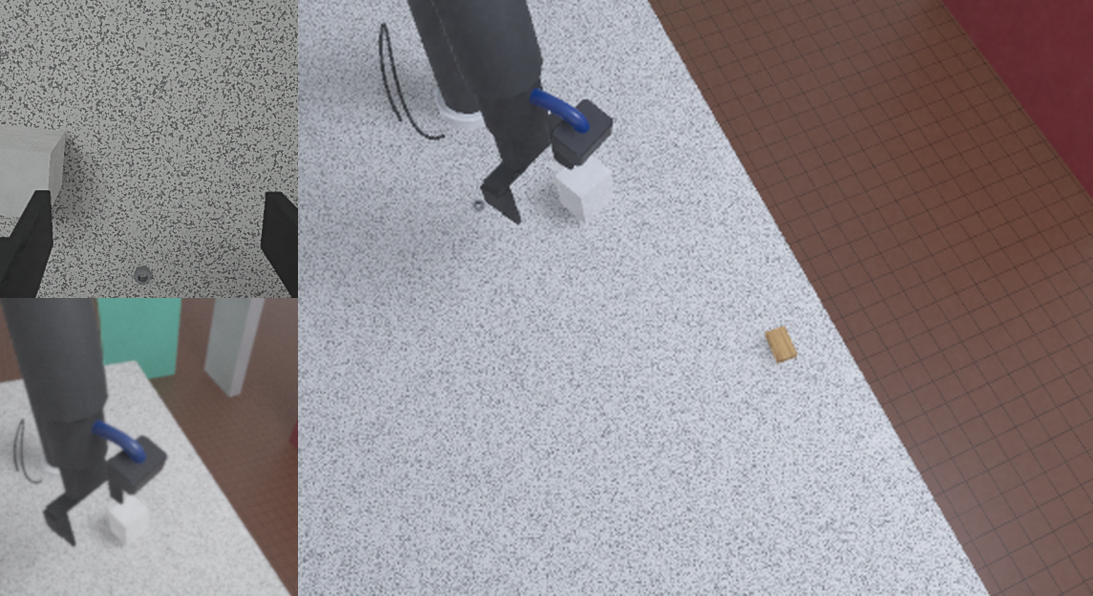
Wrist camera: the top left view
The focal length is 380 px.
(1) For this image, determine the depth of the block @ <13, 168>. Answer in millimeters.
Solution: Approx. 225 mm
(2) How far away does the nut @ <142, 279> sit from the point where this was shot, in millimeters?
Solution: Approx. 319 mm
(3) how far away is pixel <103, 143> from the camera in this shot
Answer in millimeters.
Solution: Approx. 289 mm
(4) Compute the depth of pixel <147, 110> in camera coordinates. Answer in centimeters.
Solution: Approx. 28.4 cm
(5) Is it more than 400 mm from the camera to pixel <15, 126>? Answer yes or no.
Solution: No
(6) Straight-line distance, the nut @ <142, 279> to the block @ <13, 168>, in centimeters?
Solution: Approx. 15.4 cm
